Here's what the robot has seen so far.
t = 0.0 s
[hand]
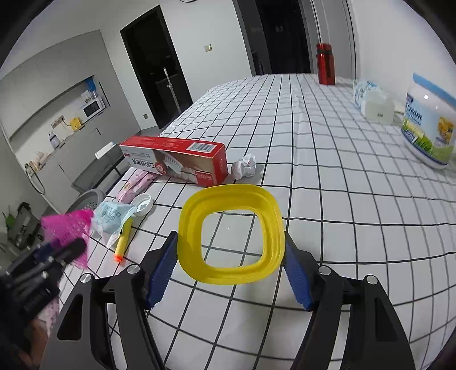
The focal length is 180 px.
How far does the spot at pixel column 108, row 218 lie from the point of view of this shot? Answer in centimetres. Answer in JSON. {"answer_cm": 20.5}
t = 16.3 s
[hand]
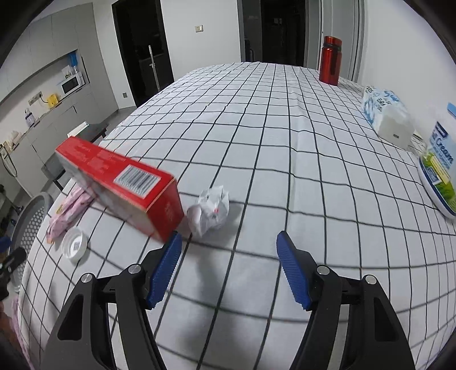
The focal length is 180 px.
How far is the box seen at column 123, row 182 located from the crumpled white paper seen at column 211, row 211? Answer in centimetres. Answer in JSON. {"answer_cm": 7.0}
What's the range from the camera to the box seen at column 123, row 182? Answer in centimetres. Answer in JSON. {"answer_cm": 11.2}
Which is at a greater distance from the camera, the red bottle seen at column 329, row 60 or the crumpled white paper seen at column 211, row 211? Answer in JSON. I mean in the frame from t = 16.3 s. {"answer": "red bottle"}
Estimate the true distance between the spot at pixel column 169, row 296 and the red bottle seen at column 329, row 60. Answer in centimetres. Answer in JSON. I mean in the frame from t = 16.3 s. {"answer_cm": 69.8}
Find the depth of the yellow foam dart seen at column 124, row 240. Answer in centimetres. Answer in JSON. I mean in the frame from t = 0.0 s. {"answer_cm": 20.0}
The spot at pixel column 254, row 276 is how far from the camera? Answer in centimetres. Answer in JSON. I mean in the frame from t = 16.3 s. {"answer_cm": 11.9}
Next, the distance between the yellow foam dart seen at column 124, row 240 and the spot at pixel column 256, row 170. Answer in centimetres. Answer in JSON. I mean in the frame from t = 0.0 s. {"answer_cm": 20.9}
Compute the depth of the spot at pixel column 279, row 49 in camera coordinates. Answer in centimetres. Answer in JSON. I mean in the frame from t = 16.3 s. {"answer_cm": 229.3}
